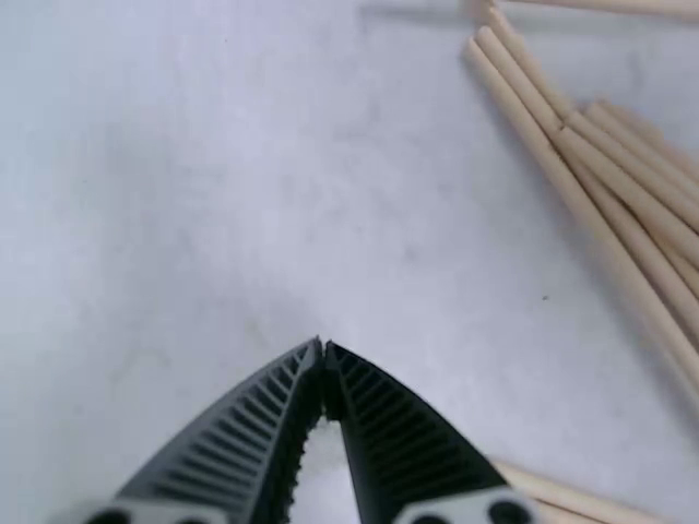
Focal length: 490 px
<question>Can you tell how far the surface at column 619, row 430 is from the camera?
1: 141 mm
2: 234 mm
3: 646 mm
4: 389 mm</question>
<answer>1: 141 mm</answer>
<question>In three-dimensional space, how far apart are the surface at column 696, row 76 and the surface at column 105, row 236?
1: 198 mm
2: 108 mm</question>
<answer>1: 198 mm</answer>
<question>how far away is the surface at column 619, row 430 from the surface at column 46, row 143
1: 221 mm
2: 375 mm</question>
<answer>1: 221 mm</answer>
<question>Quick check: how far is the surface at column 315, row 214 from the surface at column 202, row 50?
1: 77 mm
2: 139 mm</question>
<answer>1: 77 mm</answer>
<question>depth of the surface at column 105, row 236 relative to the surface at column 696, row 76, how much more
1: 35 mm
2: 19 mm
3: 63 mm
4: 11 mm</question>
<answer>1: 35 mm</answer>
<question>Could you estimate how far the surface at column 315, row 214 is from the camera?
1: 317 mm
2: 162 mm</question>
<answer>2: 162 mm</answer>
